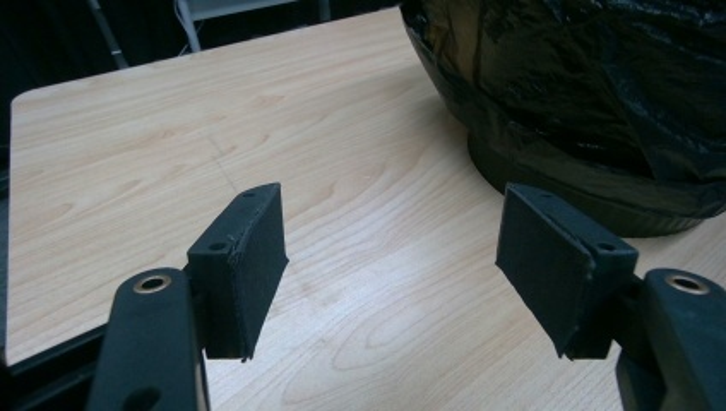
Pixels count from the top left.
What margin of depth does the bagged bin at 598,95 have over the spot at pixel 670,52? A rough figure will do. 3 cm.
For this image, is the camera closer to the spot at pixel 377,381 or not, when compared with the spot at pixel 680,276? No.
What's the depth of the spot at pixel 79,240 in this frame? A rough figure will do. 26 cm.
Tell me which of the spot at pixel 298,31 and the spot at pixel 658,146 sits nearer to the lens. The spot at pixel 658,146.
Estimate the true distance between the spot at pixel 490,286 and the bagged bin at 598,95. A rough figure will do. 13 cm.
